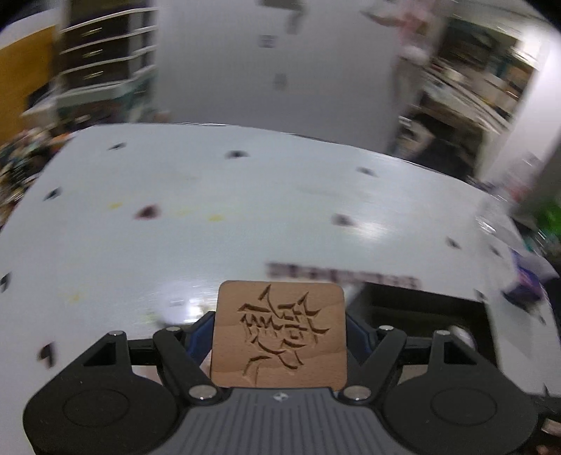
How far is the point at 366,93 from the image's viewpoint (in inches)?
36.27

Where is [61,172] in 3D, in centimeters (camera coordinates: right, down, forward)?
(-42.0, -16.1, 35.5)

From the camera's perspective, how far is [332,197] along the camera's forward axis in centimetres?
42.0

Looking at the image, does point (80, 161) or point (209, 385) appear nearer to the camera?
point (209, 385)

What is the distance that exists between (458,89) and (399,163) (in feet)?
7.244

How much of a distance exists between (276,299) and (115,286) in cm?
23.5

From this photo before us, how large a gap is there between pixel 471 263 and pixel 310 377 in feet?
1.484

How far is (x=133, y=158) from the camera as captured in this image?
0.401 m

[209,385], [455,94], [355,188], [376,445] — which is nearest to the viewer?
[376,445]

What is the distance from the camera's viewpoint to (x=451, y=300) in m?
0.258

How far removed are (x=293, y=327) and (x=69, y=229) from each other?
365mm

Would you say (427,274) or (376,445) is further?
(427,274)

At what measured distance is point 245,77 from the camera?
882 millimetres

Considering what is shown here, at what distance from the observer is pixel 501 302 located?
13.94 inches

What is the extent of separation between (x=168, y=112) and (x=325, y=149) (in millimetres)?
874

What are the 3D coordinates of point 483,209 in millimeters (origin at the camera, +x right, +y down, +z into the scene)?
(477, -107, 470)

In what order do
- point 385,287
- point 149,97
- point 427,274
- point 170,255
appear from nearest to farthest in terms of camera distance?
point 385,287 → point 170,255 → point 427,274 → point 149,97

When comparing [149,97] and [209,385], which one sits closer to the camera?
[209,385]

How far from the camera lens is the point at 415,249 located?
385mm

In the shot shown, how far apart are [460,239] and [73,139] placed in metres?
0.869

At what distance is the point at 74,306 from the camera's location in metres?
0.235

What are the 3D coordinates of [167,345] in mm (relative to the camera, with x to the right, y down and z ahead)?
(-40, 33, 84)

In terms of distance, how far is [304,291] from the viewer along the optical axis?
13.1cm
